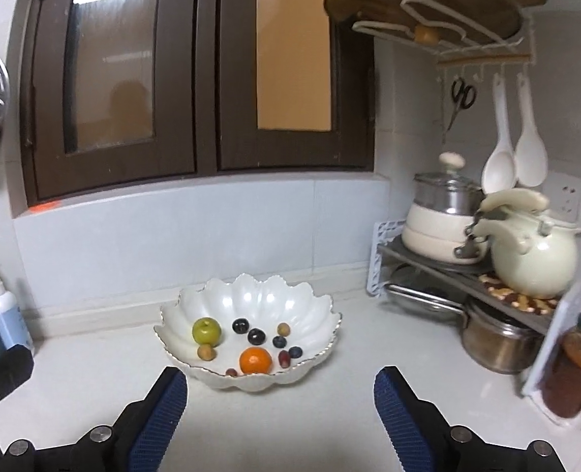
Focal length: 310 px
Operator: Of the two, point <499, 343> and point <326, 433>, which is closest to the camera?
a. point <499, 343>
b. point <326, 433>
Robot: b. point <326, 433>
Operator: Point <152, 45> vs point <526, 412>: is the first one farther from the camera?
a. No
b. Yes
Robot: b. Yes
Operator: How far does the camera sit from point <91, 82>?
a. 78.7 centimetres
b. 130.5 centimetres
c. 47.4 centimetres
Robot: c. 47.4 centimetres
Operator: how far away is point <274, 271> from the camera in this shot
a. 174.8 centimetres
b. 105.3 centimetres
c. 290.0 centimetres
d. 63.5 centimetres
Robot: d. 63.5 centimetres
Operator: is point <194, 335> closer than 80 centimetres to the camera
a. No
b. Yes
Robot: b. Yes
